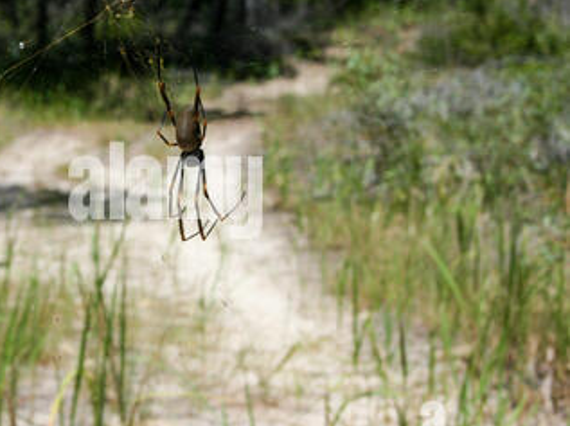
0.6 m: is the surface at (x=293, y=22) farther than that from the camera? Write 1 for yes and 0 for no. 1
